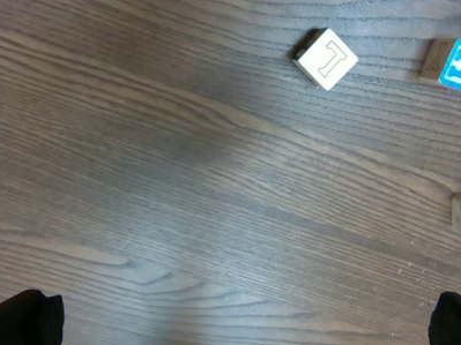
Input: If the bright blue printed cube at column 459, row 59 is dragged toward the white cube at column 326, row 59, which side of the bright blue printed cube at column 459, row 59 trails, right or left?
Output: Right.
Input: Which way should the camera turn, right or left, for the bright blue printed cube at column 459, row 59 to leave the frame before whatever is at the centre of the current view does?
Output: Left.
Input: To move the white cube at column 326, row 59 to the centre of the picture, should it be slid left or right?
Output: Left.
